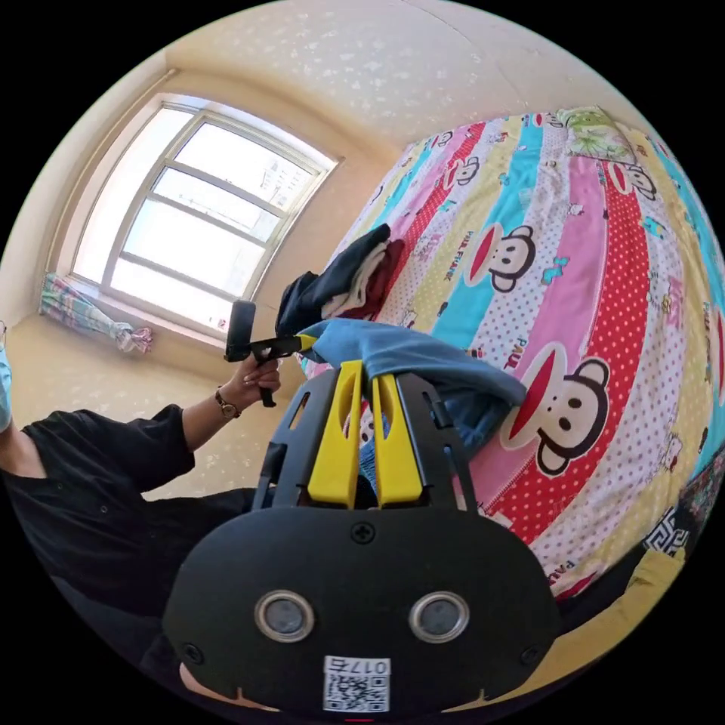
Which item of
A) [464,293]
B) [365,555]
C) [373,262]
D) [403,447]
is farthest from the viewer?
[373,262]

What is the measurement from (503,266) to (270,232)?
1534mm

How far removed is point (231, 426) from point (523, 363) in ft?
4.59

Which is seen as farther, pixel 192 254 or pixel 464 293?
pixel 192 254

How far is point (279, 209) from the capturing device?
1180mm

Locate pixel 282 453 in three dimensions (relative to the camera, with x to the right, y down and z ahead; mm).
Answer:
(-30, 31, 71)

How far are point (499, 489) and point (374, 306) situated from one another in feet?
1.75

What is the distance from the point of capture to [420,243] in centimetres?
54.4

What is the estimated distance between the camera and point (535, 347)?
27.6 cm

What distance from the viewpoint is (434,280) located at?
47.7 cm

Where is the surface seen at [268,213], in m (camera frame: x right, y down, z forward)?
(-0.677, -1.121, 1.170)

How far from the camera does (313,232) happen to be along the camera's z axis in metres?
1.22

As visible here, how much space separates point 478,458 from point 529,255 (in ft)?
1.31

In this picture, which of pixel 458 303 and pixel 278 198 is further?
pixel 278 198

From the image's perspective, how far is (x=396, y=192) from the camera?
0.76 m

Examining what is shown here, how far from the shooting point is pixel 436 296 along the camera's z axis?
1.504 feet

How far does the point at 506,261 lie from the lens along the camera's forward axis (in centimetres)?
34.2

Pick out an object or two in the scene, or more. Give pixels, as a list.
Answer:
- bed (574, 316)
- window (197, 227)
- jeans (407, 352)
